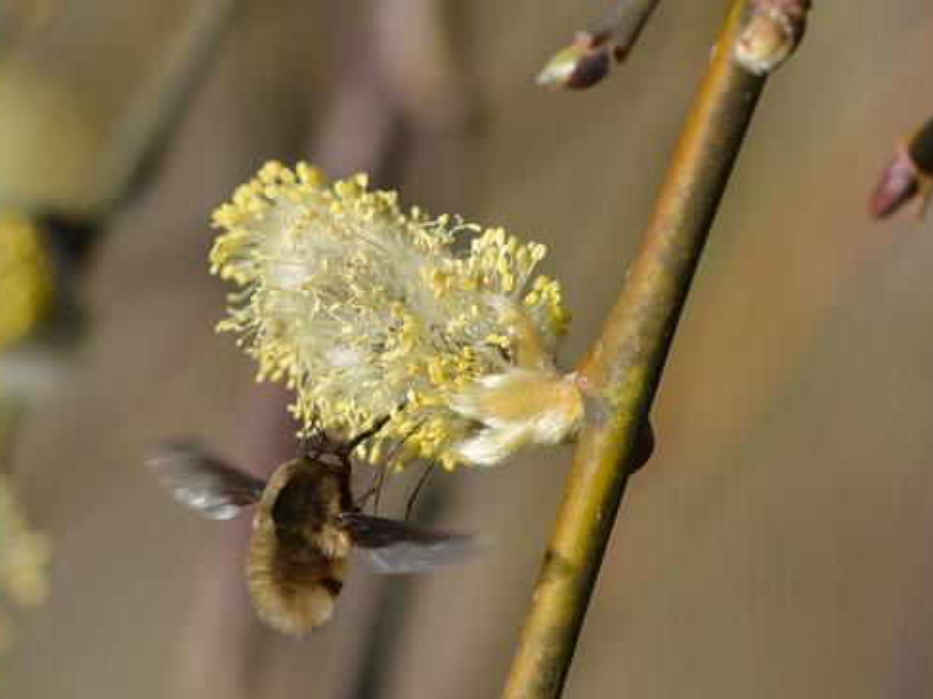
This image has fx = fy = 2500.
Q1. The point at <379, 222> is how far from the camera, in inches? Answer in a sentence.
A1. Looking through the camera, the point at <379, 222> is about 5.1 inches away.

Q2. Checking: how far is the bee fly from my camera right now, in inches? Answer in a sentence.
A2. The camera is separated from the bee fly by 5.5 inches.

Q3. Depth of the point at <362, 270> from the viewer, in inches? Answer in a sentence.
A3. By my estimate, the point at <362, 270> is 5.2 inches from the camera.

